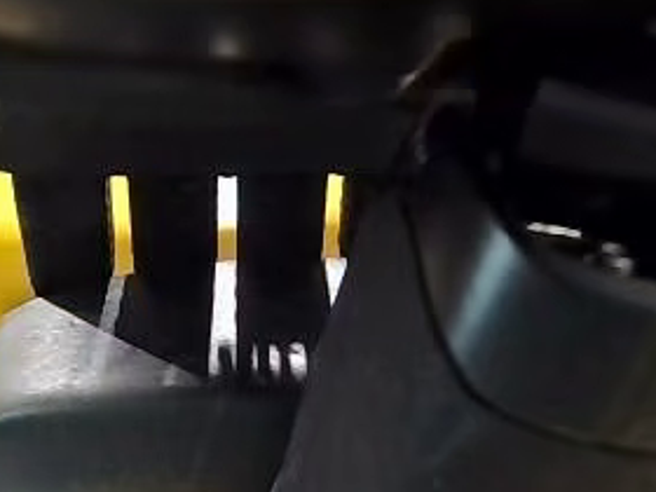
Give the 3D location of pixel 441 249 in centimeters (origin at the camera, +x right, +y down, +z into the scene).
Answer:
(1.0, 0.1, 6.6)

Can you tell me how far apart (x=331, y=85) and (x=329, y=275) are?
64mm

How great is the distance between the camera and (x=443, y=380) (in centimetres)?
6.6

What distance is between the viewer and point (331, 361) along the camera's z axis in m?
0.080

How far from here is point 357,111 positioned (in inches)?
2.67

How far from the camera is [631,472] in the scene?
67 millimetres

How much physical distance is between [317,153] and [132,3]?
2.4 cm

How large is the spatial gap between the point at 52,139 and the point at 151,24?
0.021 m

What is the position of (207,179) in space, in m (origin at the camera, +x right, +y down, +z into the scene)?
(-0.019, -0.010, 0.109)

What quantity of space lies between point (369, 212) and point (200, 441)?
0.150 feet

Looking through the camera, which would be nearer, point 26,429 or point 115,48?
point 115,48

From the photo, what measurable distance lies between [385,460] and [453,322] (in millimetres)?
17

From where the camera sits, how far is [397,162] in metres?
0.071

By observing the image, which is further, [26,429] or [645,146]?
[26,429]

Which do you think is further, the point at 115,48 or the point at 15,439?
the point at 15,439

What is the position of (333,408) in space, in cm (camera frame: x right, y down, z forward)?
(0.0, 1.9, 7.9)

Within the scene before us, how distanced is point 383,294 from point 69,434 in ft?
0.182

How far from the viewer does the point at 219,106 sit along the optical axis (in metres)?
0.062

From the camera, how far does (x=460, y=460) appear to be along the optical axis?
67mm

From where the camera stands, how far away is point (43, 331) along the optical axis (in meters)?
0.111

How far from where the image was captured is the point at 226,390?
0.336 feet
